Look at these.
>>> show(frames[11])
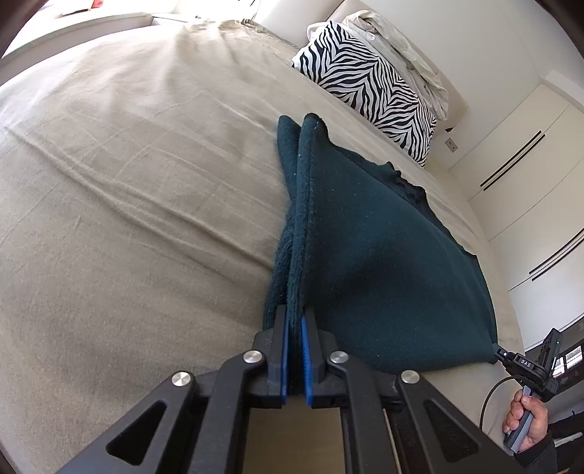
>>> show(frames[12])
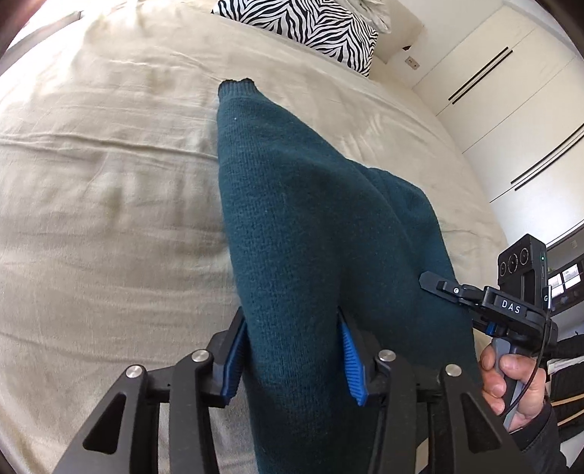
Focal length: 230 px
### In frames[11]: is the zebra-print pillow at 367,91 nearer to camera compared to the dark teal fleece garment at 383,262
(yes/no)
No.

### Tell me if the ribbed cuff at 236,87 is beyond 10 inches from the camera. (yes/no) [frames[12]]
No.

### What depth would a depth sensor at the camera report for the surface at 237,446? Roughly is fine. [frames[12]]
That's 3 inches.

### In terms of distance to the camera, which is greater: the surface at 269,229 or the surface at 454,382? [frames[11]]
It would be the surface at 454,382.

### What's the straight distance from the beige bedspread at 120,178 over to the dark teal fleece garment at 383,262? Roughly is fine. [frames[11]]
8 inches

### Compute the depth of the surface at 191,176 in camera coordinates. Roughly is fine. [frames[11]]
5 inches, roughly.

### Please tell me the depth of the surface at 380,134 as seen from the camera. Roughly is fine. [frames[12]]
Depth: 15 inches.

